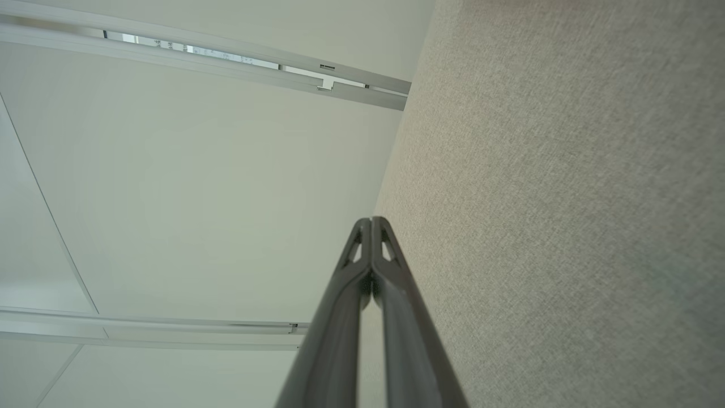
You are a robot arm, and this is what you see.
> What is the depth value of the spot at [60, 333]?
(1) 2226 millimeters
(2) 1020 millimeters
2
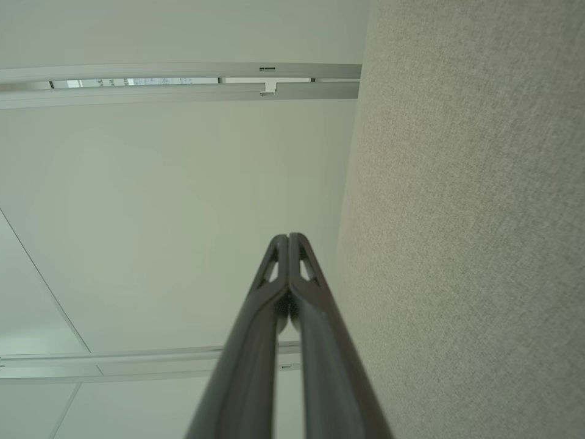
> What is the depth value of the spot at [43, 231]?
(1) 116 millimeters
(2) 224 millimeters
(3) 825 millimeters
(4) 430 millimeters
3
